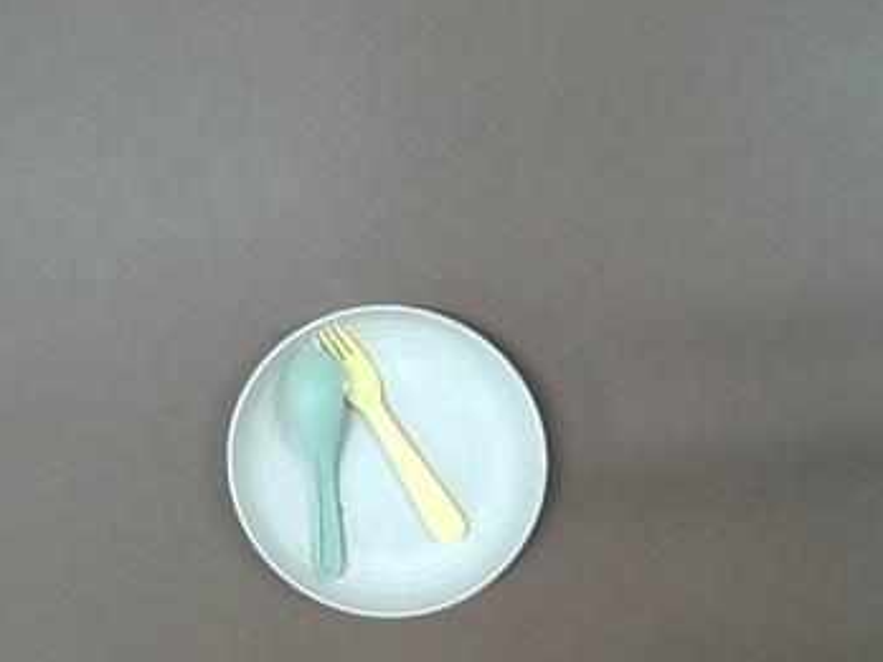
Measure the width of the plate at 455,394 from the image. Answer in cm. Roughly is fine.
Around 20 cm across.
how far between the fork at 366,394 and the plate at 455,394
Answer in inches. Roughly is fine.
About 2 in.
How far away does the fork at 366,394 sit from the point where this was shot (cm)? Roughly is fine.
62 cm or so.
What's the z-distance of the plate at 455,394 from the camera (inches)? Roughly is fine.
Roughly 25 in.
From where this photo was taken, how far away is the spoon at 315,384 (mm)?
605 mm from the camera.
